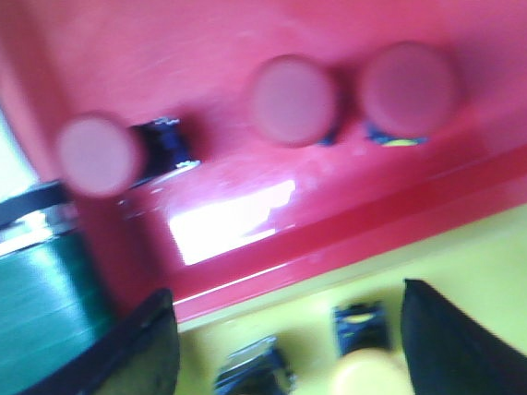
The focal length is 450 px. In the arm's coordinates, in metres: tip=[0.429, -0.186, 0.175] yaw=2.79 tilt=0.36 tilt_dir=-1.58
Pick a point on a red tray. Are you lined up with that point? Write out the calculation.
Red tray: at (176, 41)
Spot straight below the gripper: (323, 249)
Gap right in the picture ≈ -0.085 m
Gap up in the picture ≈ 0.120 m
Picture right, in the arm's axes = (cos(yaw), sin(yaw)) = (cos(2.79), sin(2.79)) = (-0.939, 0.344)
Picture up, in the arm's axes = (-sin(yaw), cos(yaw)) = (-0.344, -0.939)
Move = gap right × picture right + gap up × picture up = -0.085 × (-0.939, 0.344) + 0.120 × (-0.344, -0.939) = (0.039, -0.142) m
New position = tip + move = (0.429, -0.186) + (0.039, -0.142) = (0.468, -0.328) m
Length of the move = √(0.039² + (-0.142)²) = 0.147 m
Lined up (within 0.02 m)? 0.147 ≥ 0.02, so no
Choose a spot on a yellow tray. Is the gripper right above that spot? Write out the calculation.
Yellow tray: at (509, 254)
Spot straight below the gripper: (323, 249)
Gap right in the picture ≈ 0.102 m
Gap up in the picture ≈ -0.006 m
Picture right, in the arm's axes = (cos(yaw), sin(yaw)) = (cos(2.79), sin(2.79)) = (-0.939, 0.344)
Picture up, in the arm's axes = (-sin(yaw), cos(yaw)) = (-0.344, -0.939)
Move = gap right × picture right + gap up × picture up = 0.102 × (-0.939, 0.344) + (-0.006) × (-0.344, -0.939) = (-0.094, 0.041) m
New position = tip + move = (0.429, -0.186) + (-0.094, 0.041) = (0.335, -0.145) m
Length of the move = √((-0.094)² + 0.041²) = 0.103 m
Lined up (within 0.02 m)? 0.103 ≥ 0.02, so no
